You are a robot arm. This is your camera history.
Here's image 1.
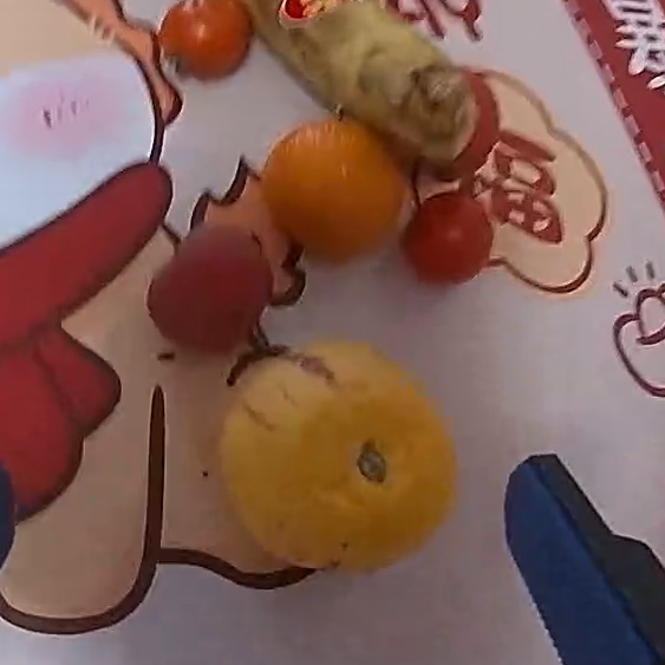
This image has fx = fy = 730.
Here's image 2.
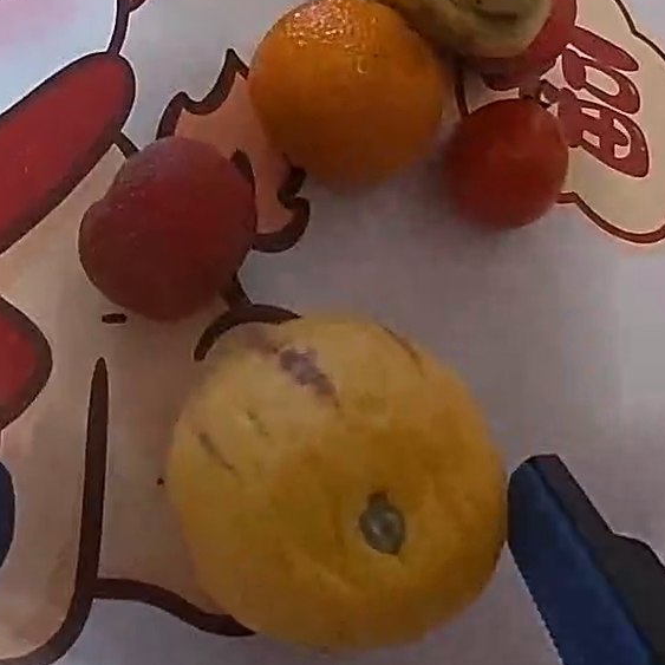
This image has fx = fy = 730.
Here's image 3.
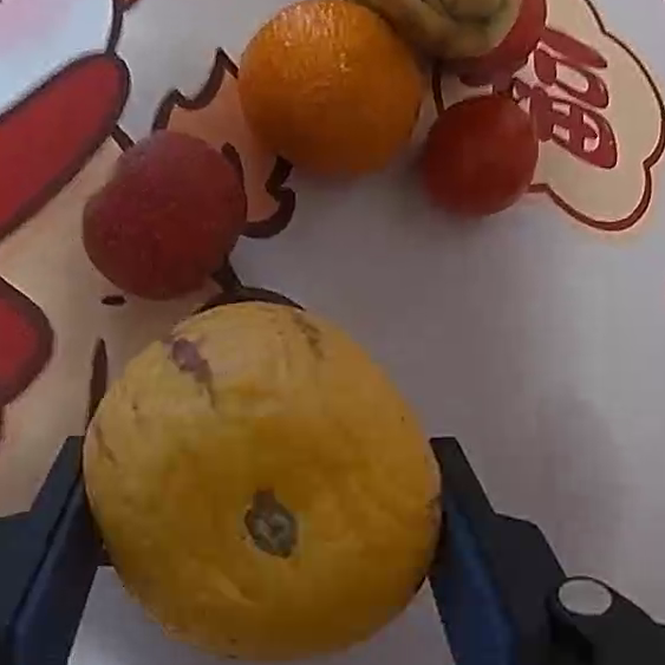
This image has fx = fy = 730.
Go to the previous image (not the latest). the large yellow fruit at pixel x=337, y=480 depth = 0.090 meters
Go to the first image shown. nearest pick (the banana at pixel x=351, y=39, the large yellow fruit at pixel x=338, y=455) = the large yellow fruit
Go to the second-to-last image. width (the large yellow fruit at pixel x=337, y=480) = 0.050 meters
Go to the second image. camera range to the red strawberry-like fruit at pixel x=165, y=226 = 0.125 meters
